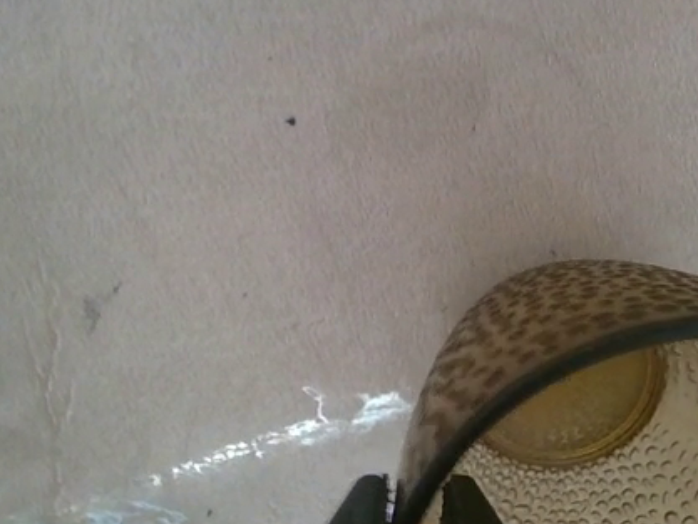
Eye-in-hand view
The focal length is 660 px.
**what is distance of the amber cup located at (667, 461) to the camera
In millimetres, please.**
about 132 millimeters

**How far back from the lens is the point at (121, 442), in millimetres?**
about 162 millimeters

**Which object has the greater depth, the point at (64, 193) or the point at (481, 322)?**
the point at (64, 193)

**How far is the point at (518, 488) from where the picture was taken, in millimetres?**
about 143 millimeters

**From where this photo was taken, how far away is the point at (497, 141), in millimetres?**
about 139 millimeters

